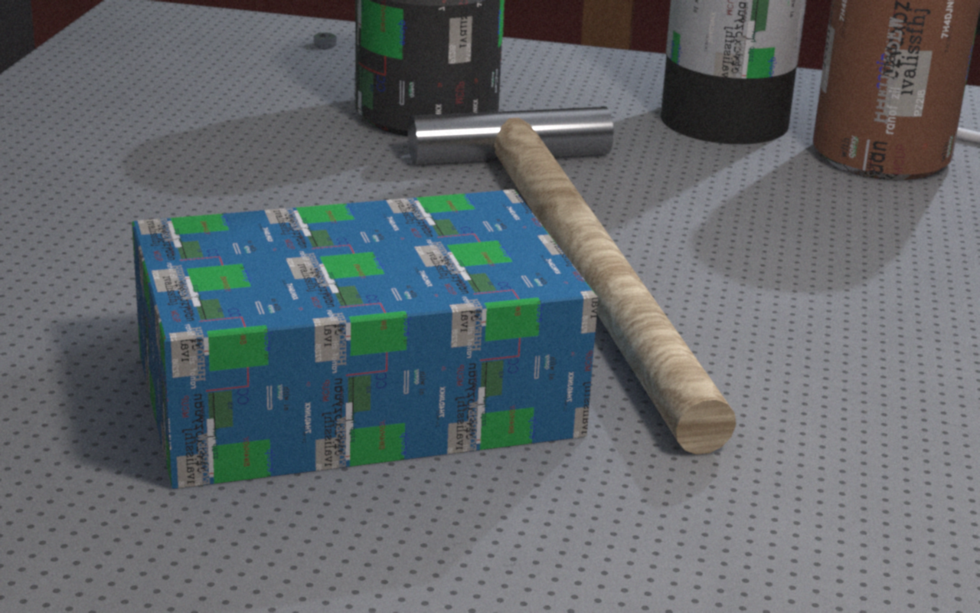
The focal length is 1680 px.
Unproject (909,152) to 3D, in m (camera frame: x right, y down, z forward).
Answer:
(0.228, -0.083, 0.913)

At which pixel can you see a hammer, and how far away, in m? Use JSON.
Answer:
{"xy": [586, 248], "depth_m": 0.776}

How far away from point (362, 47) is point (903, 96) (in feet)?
0.98

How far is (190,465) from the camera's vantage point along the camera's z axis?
0.62 metres

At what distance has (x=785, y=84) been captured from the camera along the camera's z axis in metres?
0.96

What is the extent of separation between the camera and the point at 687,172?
925 mm

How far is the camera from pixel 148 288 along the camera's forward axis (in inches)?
25.27

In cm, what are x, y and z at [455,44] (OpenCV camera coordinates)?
(-1.9, -14.4, 92.4)

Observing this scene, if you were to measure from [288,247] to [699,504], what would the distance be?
0.625 feet

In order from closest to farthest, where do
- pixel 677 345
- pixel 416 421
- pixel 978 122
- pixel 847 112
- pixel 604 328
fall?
pixel 416 421
pixel 677 345
pixel 604 328
pixel 847 112
pixel 978 122

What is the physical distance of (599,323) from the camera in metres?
0.76

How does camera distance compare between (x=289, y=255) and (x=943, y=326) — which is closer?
(x=289, y=255)

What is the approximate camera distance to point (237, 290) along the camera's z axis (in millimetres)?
634

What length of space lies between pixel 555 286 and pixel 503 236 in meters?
0.05

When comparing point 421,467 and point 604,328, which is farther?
point 604,328

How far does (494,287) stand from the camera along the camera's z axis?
64.6 centimetres

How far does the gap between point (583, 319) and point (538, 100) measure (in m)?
0.39

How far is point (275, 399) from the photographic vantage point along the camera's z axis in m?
0.62
